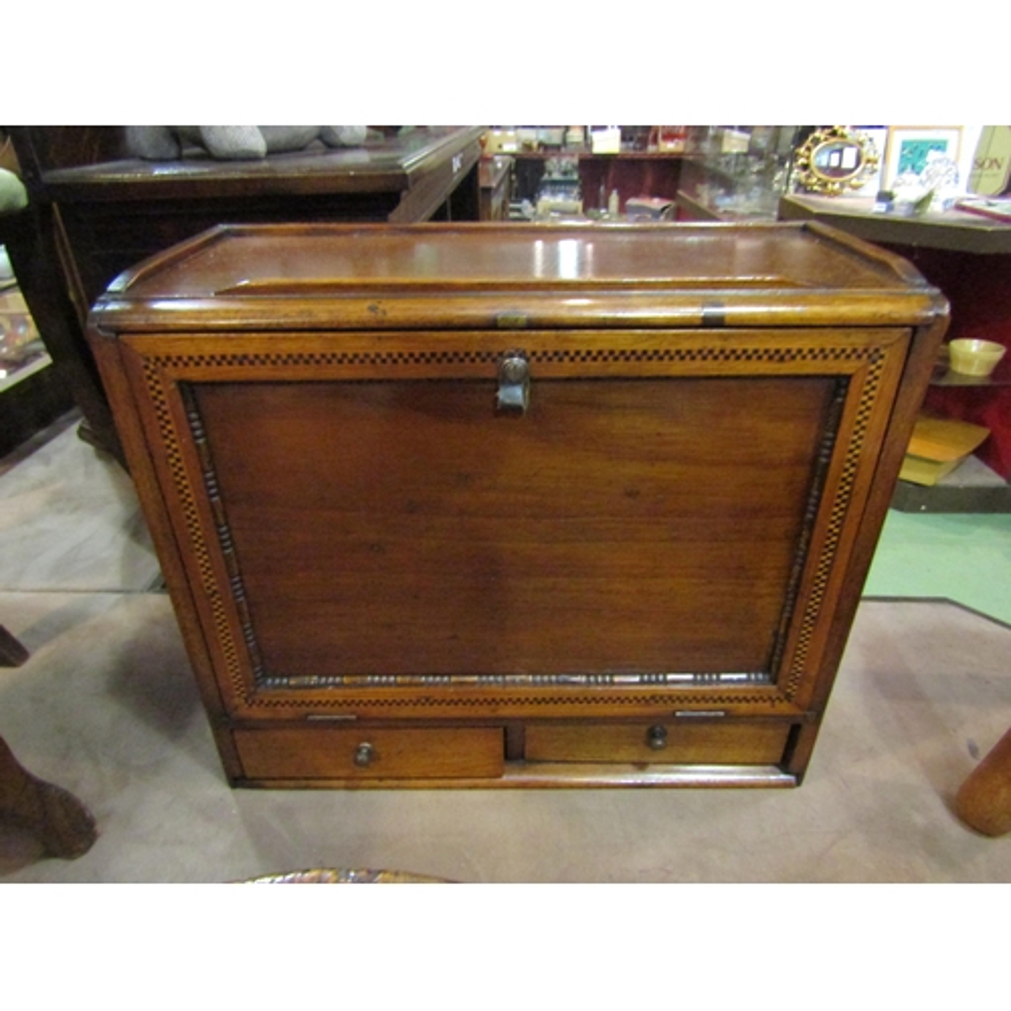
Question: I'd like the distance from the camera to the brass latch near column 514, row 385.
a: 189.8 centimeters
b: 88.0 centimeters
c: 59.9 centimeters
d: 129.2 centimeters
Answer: c

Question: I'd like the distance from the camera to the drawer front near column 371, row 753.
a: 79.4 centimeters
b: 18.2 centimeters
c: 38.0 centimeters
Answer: a

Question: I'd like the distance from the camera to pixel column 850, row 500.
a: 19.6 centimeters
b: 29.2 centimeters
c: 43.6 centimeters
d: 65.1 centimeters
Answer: d

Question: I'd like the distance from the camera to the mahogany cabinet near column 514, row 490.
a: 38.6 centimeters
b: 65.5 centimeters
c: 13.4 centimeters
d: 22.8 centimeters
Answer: b

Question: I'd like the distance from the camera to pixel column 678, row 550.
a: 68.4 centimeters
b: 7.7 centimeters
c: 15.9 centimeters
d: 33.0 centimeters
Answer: a

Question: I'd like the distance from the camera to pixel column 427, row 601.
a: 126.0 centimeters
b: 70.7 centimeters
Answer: b

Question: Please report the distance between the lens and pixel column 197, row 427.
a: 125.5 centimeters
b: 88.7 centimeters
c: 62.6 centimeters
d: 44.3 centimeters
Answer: c

